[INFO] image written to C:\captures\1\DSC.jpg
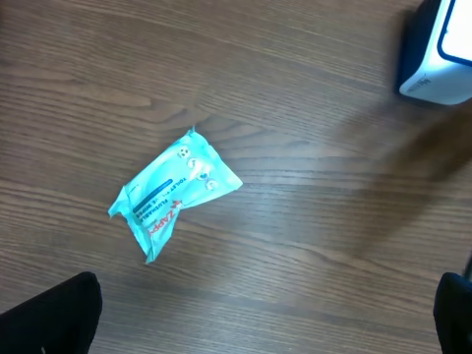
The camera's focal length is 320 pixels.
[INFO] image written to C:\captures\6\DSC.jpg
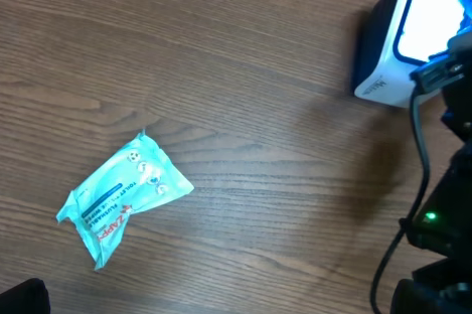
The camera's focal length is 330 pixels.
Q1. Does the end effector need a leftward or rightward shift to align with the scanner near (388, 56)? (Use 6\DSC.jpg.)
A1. To bring the tool in line with the scanner near (388, 56), nudge it right.

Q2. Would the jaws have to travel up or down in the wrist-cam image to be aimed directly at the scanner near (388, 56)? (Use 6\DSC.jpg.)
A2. To point straight at the scanner near (388, 56), the robot's hand shifts in its camera picture up.

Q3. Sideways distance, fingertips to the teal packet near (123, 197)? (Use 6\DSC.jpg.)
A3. Laterally, the teal packet near (123, 197) lies away from the gripper tips by 89 mm to the left.

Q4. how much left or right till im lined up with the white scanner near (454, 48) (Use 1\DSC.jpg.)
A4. I need to move sideways to line up with the white scanner near (454, 48), and the move is 210 mm to the right.

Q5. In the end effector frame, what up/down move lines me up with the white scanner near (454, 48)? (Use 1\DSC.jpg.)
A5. Viewed through the wrist-mounted camera, the white scanner near (454, 48) is displaced vertically from the gripper's boresight by 47 mm up.

